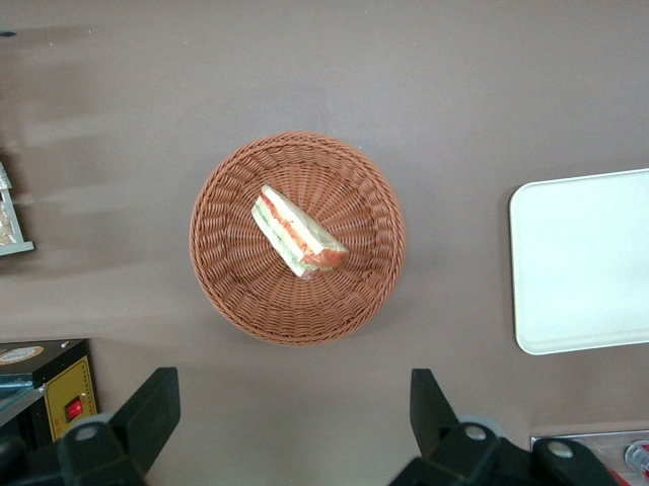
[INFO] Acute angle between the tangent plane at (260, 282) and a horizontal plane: 1°
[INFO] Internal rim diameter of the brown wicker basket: 27.4 centimeters
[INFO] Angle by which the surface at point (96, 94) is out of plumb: 90°
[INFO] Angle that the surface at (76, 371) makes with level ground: 89°
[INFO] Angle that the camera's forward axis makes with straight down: 8°
